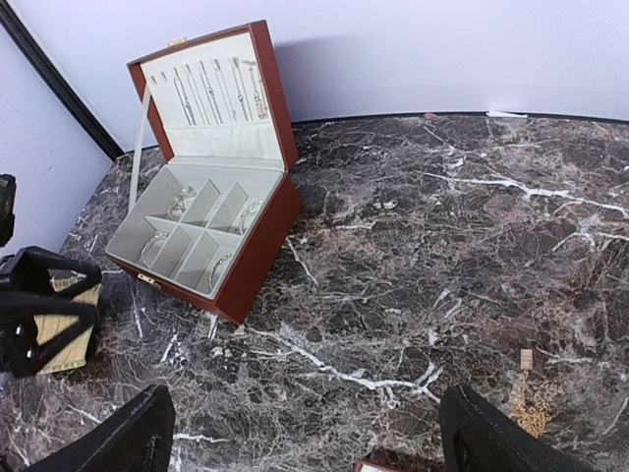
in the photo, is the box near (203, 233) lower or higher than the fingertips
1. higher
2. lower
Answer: 1
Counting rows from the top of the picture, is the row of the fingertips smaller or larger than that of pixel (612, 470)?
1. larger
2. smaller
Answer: 2
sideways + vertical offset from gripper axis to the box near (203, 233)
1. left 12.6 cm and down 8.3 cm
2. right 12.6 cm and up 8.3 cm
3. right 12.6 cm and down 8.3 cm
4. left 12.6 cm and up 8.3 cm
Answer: 1
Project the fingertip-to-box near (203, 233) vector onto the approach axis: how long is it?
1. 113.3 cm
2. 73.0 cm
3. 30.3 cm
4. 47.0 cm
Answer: 3
